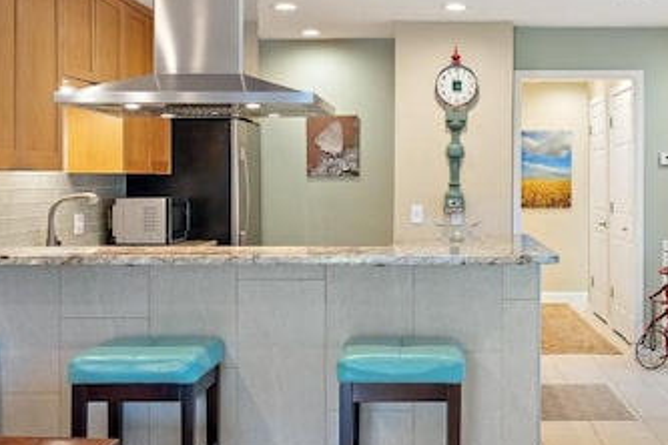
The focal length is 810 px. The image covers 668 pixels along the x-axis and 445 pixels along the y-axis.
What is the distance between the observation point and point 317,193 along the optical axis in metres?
6.53

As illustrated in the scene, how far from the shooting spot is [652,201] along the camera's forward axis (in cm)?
590

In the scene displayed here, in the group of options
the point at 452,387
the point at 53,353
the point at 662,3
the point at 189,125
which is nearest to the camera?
the point at 452,387

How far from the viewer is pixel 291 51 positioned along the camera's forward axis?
654cm

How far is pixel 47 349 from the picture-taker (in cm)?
308

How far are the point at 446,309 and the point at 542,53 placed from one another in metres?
3.59

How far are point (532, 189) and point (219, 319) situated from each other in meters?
6.24

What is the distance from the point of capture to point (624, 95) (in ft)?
20.8

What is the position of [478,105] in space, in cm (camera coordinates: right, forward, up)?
(105, 578, 85)

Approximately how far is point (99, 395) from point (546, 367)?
3855 millimetres

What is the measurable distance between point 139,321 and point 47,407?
441mm

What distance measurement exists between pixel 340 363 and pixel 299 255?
434 mm

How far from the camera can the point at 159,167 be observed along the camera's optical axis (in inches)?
225

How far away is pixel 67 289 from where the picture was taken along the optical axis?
3.06 metres

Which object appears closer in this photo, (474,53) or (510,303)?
(510,303)

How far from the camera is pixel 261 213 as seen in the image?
6.57m

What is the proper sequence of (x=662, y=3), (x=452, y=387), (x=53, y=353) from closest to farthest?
1. (x=452, y=387)
2. (x=53, y=353)
3. (x=662, y=3)

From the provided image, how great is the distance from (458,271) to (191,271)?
95cm

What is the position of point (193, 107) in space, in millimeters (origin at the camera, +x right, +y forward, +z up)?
(-553, 3344, 466)

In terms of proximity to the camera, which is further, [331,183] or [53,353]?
[331,183]

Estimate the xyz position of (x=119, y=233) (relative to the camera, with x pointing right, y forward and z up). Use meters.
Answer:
(-1.34, 5.41, -0.06)

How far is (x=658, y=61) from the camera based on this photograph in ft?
19.1

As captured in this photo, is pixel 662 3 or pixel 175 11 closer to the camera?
pixel 175 11
